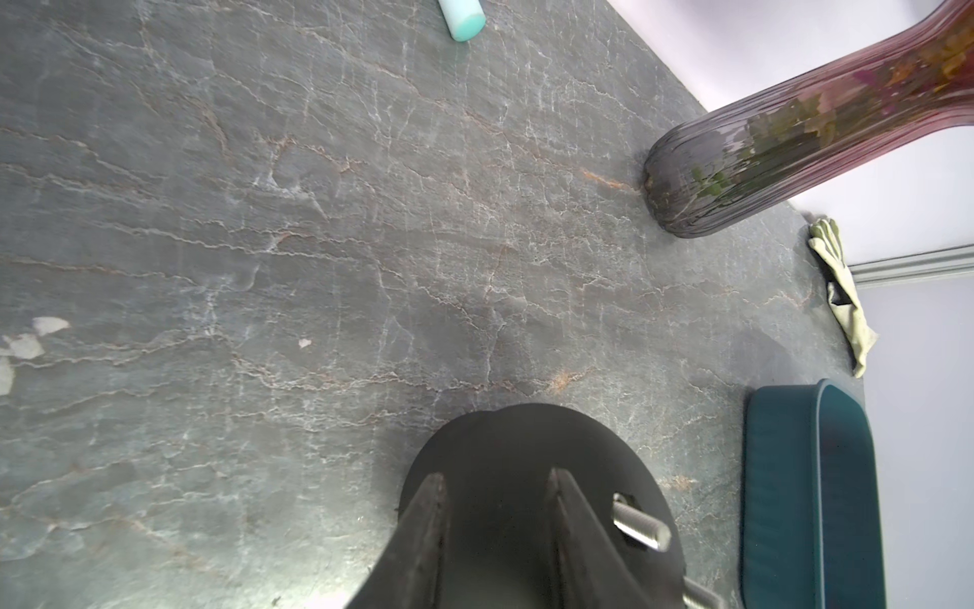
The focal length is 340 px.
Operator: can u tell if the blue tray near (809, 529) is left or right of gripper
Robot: Right
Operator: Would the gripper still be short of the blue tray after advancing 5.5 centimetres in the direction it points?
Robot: Yes
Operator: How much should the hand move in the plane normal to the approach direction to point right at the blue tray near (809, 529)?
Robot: Right by 27.4 centimetres, down by 21.0 centimetres
